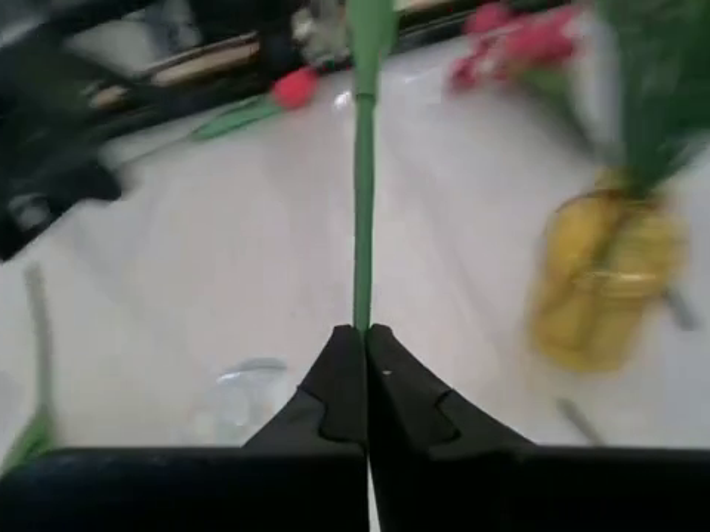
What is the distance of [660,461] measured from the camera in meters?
0.036

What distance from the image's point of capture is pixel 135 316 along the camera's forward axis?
0.386 meters

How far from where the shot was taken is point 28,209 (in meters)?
0.210

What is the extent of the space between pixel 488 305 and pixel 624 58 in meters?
0.190

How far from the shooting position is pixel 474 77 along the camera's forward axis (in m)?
0.517

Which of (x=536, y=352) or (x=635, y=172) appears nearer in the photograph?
(x=635, y=172)

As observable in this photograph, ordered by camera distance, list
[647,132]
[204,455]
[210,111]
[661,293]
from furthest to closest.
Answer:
[210,111], [661,293], [647,132], [204,455]

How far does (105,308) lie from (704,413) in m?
0.430

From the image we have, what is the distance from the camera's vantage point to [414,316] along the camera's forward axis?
0.348 metres

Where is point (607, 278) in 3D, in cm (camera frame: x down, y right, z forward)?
(0.6, 12.3, 24.4)

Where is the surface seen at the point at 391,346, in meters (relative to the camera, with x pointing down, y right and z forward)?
(0.016, 0.007, 0.093)

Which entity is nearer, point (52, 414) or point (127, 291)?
point (52, 414)

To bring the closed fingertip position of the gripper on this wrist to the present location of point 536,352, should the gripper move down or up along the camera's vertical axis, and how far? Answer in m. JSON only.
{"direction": "down", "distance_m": 0.037}

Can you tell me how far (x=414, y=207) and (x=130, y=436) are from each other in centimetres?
28.5

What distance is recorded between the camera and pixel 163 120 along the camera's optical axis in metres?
0.573

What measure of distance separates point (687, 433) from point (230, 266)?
331 mm

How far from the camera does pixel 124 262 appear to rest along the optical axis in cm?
43.0

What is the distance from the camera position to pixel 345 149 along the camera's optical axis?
48.6 cm

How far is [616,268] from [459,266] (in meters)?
0.138

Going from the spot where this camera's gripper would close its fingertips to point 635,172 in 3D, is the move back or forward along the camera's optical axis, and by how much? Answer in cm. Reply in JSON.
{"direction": "forward", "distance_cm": 9.9}

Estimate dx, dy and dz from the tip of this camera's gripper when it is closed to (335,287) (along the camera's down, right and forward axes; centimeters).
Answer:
(-0.2, -1.8, 26.6)

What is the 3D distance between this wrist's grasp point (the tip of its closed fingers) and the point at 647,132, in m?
0.155

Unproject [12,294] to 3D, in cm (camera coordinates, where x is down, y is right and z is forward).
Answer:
(2.7, -32.6, 42.5)

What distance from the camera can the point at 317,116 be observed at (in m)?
0.534

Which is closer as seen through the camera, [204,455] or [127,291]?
[204,455]

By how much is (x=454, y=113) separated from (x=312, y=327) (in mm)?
280

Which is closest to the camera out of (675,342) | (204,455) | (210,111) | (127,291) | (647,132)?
(204,455)
